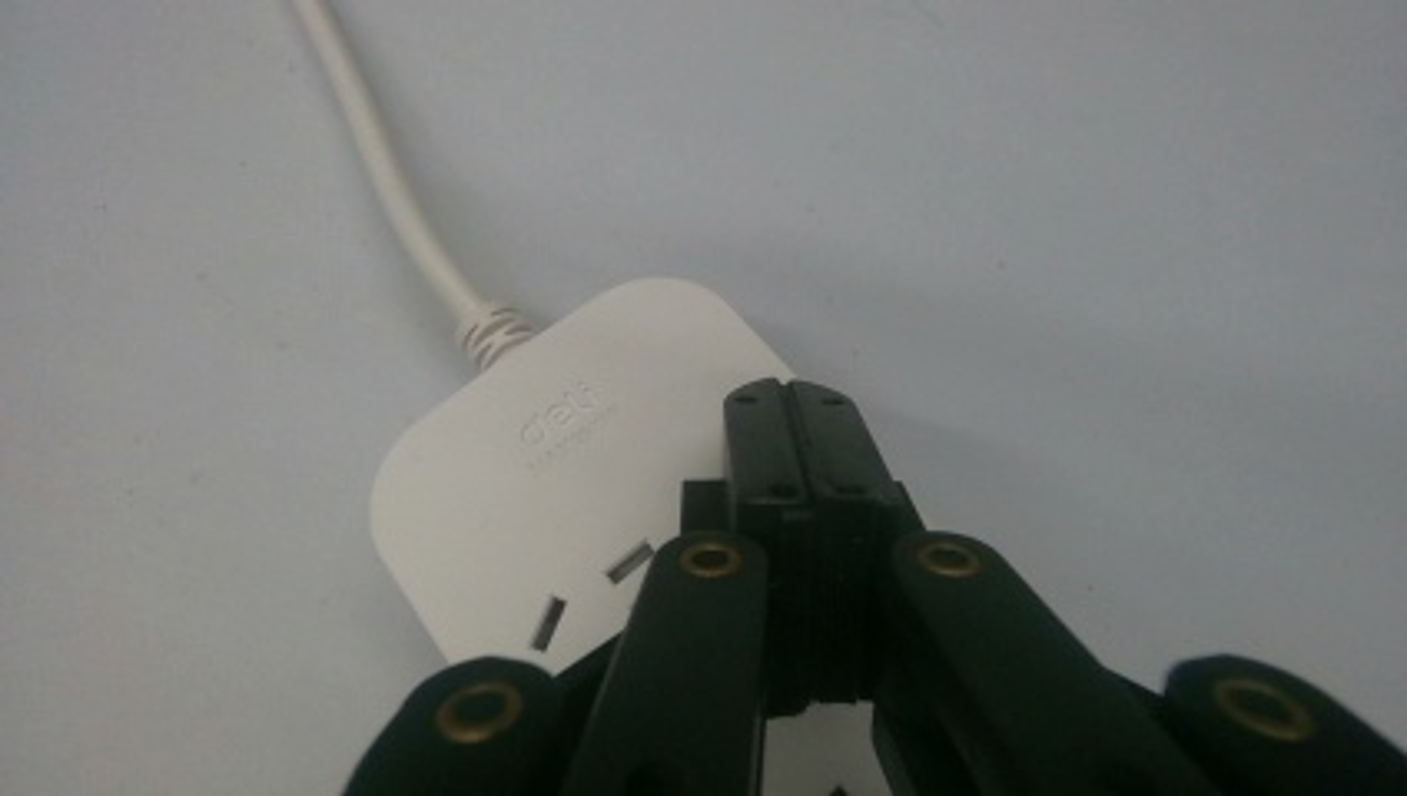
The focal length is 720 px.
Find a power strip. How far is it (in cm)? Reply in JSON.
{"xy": [549, 479], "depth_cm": 11.3}
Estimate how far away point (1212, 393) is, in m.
0.15
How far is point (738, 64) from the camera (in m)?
0.18
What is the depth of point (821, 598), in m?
0.08
